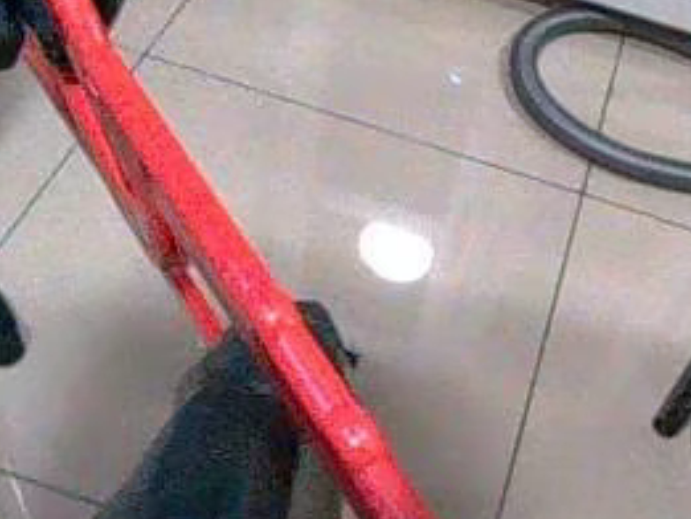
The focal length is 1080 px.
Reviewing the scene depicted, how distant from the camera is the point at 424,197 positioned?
3.789 feet

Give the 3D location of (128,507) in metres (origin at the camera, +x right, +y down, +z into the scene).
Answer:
(-0.014, 0.016, 0.072)

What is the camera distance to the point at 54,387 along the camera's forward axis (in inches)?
37.98

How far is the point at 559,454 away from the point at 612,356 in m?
0.131

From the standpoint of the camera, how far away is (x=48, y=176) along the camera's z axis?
113.6 centimetres

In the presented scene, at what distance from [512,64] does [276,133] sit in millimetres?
303

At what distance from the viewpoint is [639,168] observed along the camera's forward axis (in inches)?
46.72

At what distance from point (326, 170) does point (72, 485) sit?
43.9 centimetres

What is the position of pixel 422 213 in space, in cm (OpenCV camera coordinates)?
(8.3, -4.9, 113.9)

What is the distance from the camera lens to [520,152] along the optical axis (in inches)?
47.79

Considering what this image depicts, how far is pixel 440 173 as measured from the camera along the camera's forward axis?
1.182 meters

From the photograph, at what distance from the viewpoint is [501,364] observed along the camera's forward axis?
1.015 m

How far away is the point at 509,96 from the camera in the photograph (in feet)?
4.186

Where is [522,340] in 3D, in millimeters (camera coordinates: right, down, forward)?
(175, 79, 1036)

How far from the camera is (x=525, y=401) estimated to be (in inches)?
39.04

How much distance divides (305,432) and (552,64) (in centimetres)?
130.2
